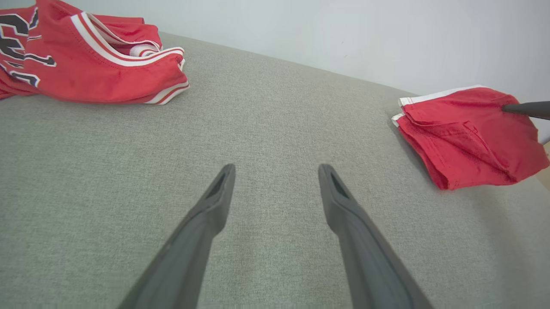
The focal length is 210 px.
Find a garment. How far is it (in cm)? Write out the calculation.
Pixel: (83, 57)
Opposite edges: (92, 102), (95, 15)
Apparent span = √((95 - 92)² + (102 - 15)²) = 87 px
True span ≈ 8.8 cm
Depth = focal length · true span / apparent span = 210 · 8.8 / 87 = 21.2 cm
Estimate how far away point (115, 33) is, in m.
0.245
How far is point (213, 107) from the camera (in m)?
0.262
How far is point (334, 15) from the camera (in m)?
0.532
